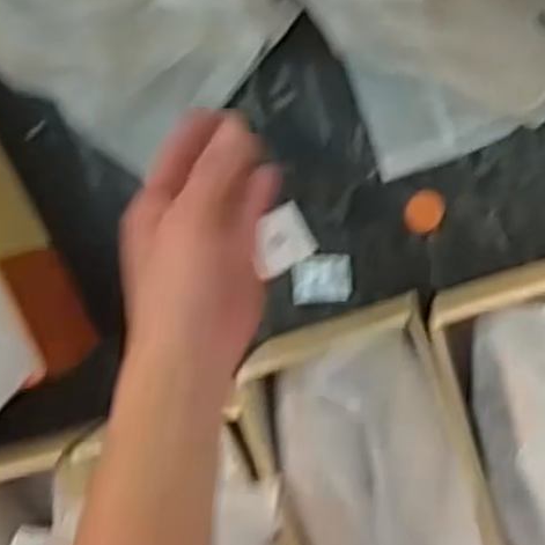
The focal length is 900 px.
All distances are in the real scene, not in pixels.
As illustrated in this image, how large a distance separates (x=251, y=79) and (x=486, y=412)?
11.28 inches

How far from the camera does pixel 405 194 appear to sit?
645mm

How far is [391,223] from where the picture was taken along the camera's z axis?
64.9cm

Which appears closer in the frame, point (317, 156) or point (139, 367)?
point (139, 367)

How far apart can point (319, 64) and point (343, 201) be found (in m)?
0.101

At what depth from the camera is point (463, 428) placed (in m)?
0.567

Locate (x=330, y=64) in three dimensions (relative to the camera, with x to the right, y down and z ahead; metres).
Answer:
(0.042, -0.149, 0.637)

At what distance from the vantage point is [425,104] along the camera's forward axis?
615mm

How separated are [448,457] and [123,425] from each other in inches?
8.35

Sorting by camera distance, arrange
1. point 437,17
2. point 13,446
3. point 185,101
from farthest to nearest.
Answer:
point 13,446 → point 185,101 → point 437,17

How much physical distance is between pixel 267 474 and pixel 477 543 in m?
0.142

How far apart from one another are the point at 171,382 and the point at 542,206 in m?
0.303

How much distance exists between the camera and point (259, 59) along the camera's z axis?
0.640 m

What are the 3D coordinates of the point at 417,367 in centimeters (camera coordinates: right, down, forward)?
(9.3, 6.0, 57.2)

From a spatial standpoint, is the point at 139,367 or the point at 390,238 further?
the point at 390,238

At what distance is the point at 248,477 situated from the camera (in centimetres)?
60.3

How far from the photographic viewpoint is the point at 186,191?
0.487m

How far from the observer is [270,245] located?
65.1 cm

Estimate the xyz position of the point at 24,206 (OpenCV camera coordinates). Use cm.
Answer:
(-17.4, -4.9, 68.4)

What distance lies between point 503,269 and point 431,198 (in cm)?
7.4

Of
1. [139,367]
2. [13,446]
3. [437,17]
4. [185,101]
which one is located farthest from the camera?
[13,446]

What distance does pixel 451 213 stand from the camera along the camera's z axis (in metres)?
0.640
